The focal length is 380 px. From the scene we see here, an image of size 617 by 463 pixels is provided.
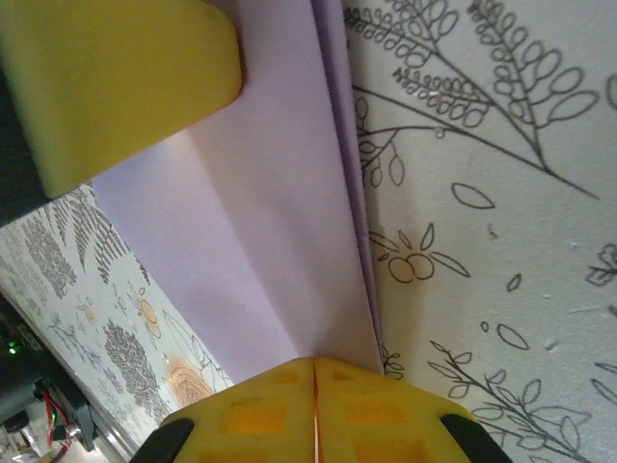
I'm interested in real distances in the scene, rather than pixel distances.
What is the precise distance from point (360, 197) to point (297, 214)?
0.59 inches

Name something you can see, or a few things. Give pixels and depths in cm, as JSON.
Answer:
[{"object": "tablecloth", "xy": [501, 240], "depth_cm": 5.5}]

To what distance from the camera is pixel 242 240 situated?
91 millimetres

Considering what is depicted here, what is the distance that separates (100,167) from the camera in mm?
55

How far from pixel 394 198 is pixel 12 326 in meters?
0.434

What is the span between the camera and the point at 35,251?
0.234m

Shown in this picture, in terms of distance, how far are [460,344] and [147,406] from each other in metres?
0.191

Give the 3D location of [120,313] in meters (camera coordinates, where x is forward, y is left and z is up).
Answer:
(0.173, 0.088, -0.038)

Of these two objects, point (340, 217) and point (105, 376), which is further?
point (105, 376)

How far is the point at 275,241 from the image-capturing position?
0.274 ft

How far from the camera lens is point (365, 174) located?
66 millimetres

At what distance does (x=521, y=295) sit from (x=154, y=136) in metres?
0.062

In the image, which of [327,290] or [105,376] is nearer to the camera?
[327,290]

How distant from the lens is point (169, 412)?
18.0 centimetres

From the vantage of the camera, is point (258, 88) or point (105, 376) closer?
point (258, 88)

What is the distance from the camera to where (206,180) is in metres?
0.091

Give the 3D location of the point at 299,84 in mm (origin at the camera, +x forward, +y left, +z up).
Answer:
(65, 2, 25)

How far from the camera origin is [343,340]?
8.2 centimetres
